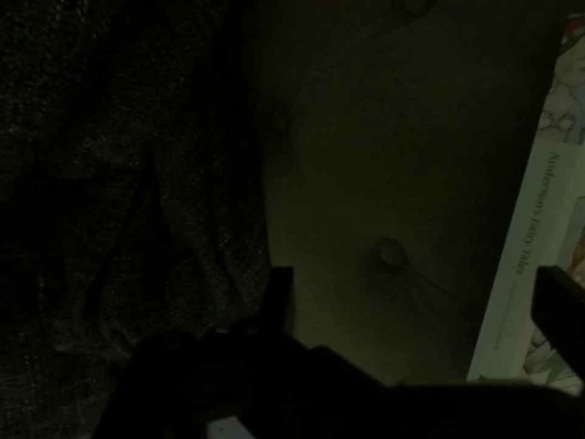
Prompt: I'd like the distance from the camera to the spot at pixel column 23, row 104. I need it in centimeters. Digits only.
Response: 20.5

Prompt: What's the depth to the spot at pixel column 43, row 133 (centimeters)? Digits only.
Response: 22.4

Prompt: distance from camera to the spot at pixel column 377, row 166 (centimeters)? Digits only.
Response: 28.8

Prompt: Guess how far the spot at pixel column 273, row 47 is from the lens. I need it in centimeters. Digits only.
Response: 31.1

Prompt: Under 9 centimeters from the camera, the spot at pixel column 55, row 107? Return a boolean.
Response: False

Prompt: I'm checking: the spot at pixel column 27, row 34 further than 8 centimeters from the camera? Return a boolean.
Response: True

